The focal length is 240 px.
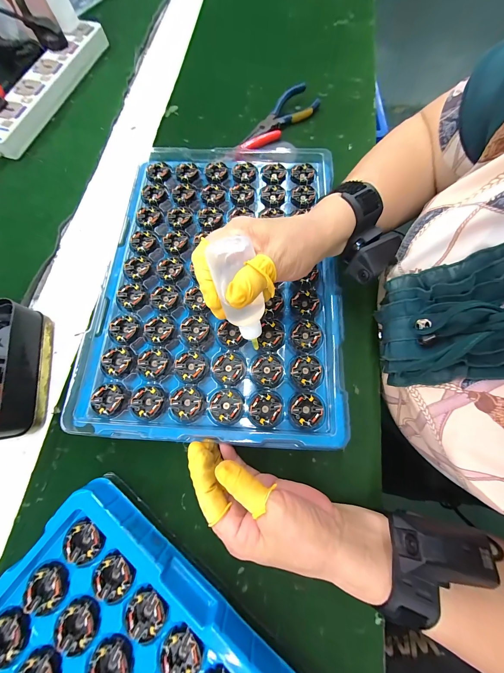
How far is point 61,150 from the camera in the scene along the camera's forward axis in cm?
39.7

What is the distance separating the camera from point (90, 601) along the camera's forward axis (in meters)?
0.198

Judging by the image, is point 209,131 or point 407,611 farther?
point 209,131

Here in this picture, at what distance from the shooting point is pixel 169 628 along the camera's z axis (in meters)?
0.192

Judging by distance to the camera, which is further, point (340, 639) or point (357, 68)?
point (357, 68)

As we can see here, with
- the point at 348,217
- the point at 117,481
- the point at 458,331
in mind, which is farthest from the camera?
the point at 117,481

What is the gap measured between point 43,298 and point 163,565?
334 mm

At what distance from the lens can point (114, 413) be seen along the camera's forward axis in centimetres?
24.3

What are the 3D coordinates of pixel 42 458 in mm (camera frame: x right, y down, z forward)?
(-225, 131, 261)

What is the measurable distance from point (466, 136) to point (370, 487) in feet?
1.036

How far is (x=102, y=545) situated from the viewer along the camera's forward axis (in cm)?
20.8

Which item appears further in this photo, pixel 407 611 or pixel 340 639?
pixel 340 639

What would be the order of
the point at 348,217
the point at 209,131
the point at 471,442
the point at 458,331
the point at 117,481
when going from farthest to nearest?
the point at 209,131 → the point at 117,481 → the point at 348,217 → the point at 458,331 → the point at 471,442

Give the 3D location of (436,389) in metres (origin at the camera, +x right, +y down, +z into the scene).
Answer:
(0.148, 0.043, 0.196)

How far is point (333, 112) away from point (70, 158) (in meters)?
0.437

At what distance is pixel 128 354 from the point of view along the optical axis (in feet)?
0.858

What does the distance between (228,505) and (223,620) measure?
0.275 ft

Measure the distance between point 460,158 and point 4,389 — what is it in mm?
474

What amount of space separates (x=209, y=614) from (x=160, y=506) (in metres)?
0.091

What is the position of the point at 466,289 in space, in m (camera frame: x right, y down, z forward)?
(0.163, -0.036, 0.185)

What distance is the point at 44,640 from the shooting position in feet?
0.628

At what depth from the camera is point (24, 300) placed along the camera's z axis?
12.38 inches

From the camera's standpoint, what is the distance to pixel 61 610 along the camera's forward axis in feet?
0.645
